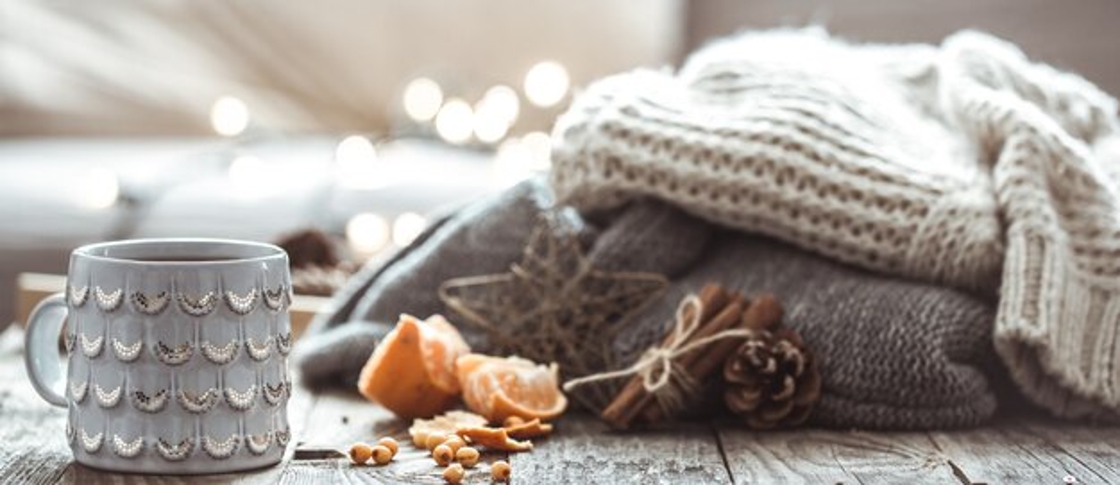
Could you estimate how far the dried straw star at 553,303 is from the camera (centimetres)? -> 113.9cm
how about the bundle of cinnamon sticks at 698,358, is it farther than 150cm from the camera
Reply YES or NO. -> NO
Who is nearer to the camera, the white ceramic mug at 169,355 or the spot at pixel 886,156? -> the white ceramic mug at 169,355
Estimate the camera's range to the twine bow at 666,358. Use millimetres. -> 1079mm
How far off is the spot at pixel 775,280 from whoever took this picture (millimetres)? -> 1130mm
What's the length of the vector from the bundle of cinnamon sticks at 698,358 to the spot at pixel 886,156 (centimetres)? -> 14.1cm
